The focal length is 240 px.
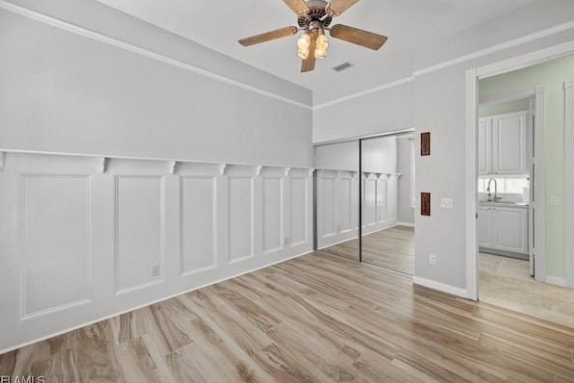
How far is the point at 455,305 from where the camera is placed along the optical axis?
2.54 metres

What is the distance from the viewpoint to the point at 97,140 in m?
2.29

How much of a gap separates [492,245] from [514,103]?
97.2 inches

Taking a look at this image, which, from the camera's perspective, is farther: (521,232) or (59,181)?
(521,232)

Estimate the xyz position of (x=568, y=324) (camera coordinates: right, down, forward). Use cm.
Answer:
(254, 120, 222)

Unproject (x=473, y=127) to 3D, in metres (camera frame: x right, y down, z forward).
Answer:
(2.01, -0.69, 2.60)

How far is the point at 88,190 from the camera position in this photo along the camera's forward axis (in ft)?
7.32

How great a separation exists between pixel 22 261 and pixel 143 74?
6.49ft

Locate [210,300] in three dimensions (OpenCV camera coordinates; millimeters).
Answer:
(-847, 1198, 2693)

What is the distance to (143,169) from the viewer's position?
2.54 meters

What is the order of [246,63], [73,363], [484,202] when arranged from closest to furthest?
[73,363], [246,63], [484,202]

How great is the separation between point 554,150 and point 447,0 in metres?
2.34

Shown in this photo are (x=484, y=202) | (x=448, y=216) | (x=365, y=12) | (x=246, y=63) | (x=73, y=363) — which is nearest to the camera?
(x=73, y=363)

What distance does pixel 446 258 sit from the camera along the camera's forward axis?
2838mm

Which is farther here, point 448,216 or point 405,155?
point 405,155

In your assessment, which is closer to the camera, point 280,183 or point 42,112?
point 42,112

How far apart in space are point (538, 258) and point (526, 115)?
241 cm

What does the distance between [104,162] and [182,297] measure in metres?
1.64

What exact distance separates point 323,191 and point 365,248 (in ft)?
4.19

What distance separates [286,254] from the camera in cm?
399

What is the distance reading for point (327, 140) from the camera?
166 inches

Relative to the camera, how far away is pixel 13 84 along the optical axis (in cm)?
190

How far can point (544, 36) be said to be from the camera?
7.23 feet
